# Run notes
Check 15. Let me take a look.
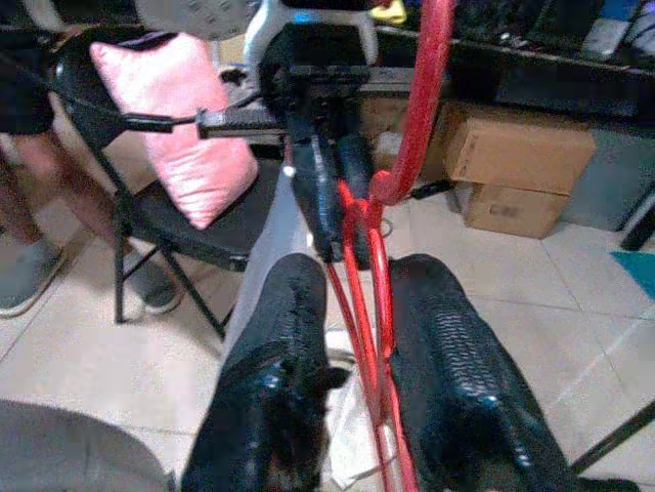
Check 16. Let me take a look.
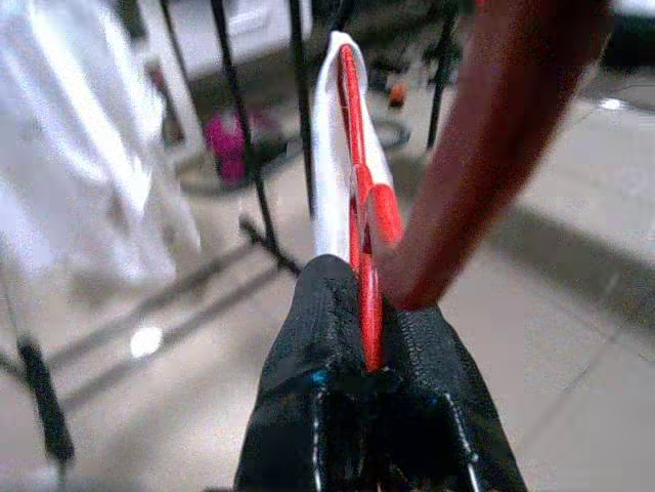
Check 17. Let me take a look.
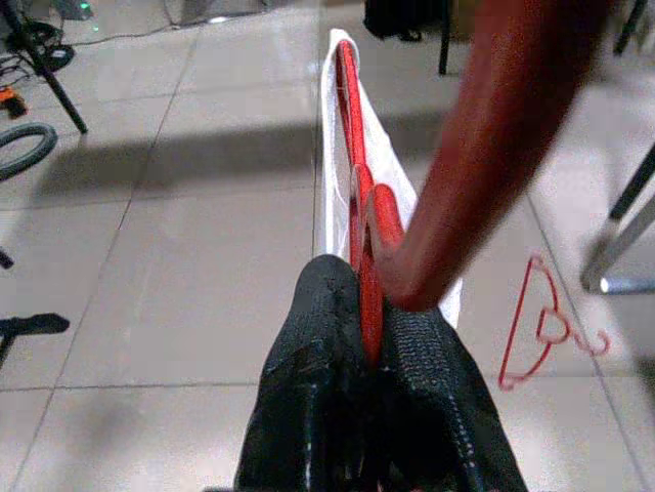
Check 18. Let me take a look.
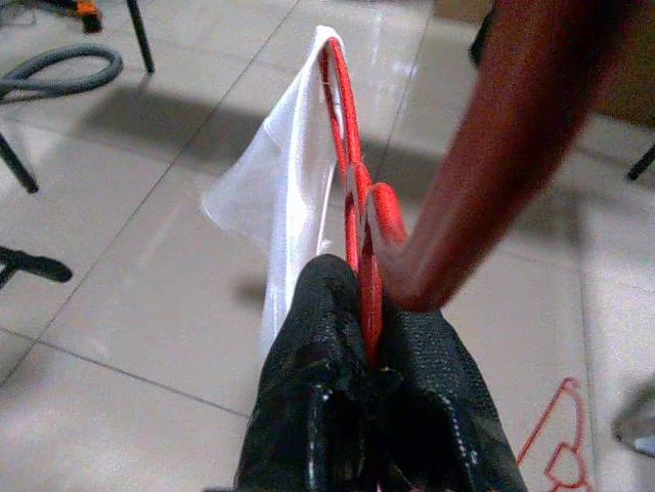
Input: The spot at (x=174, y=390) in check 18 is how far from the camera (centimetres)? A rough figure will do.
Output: It's about 80 centimeters away.
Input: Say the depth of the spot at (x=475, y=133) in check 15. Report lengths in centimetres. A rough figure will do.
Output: Roughly 129 centimeters.
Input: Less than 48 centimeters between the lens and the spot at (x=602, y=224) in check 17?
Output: No
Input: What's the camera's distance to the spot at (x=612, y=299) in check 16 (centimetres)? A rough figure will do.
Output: Roughly 100 centimeters.
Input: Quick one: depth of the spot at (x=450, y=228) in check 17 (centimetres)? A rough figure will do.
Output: About 7 centimeters from the camera.
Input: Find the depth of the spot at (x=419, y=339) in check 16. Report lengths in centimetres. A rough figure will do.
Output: 7 centimeters or so.
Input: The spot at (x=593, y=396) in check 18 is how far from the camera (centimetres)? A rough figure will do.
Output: Close to 85 centimeters.
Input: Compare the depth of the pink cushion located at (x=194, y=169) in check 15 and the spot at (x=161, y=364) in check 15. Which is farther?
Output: The spot at (x=161, y=364) in check 15, it's more distant.
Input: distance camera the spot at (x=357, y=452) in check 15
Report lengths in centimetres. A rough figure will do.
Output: It's 88 centimeters away.
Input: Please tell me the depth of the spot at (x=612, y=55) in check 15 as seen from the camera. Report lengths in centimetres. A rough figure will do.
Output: The spot at (x=612, y=55) in check 15 sits about 118 centimeters away.
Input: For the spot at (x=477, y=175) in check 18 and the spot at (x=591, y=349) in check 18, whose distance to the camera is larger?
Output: The farther one is the spot at (x=591, y=349) in check 18.
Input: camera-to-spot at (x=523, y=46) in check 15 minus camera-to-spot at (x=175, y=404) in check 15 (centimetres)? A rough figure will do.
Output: 19 centimeters more distance.
